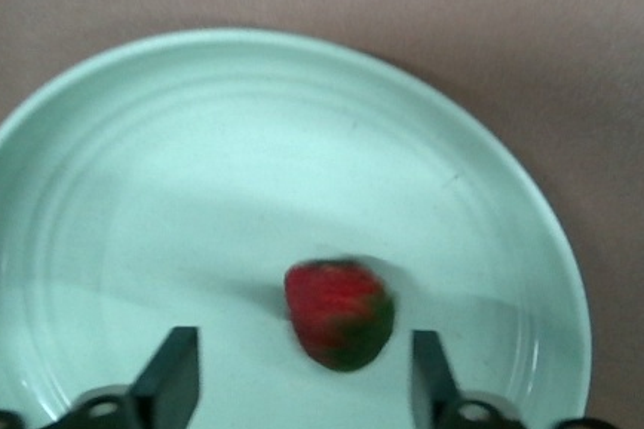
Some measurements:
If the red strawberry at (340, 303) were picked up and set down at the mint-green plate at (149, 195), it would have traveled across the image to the left.
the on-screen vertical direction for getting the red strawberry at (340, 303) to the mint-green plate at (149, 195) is up
